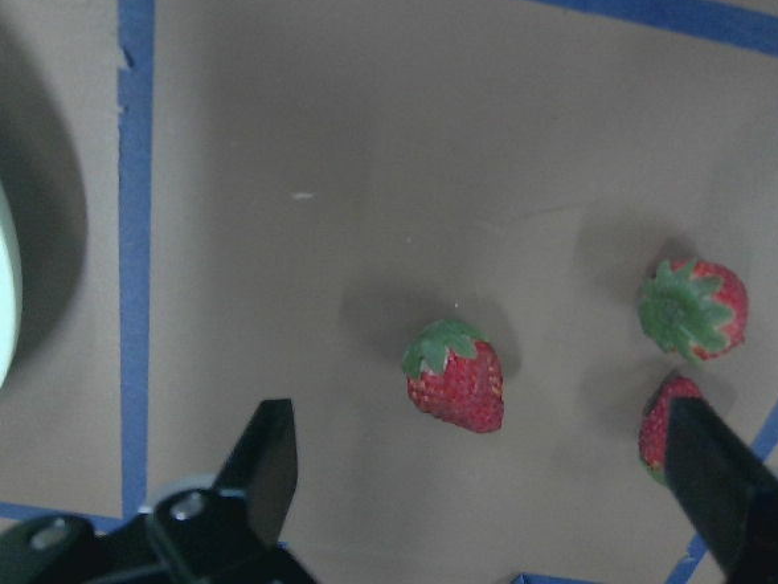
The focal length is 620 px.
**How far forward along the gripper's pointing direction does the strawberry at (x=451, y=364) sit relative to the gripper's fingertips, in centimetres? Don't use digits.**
Three centimetres

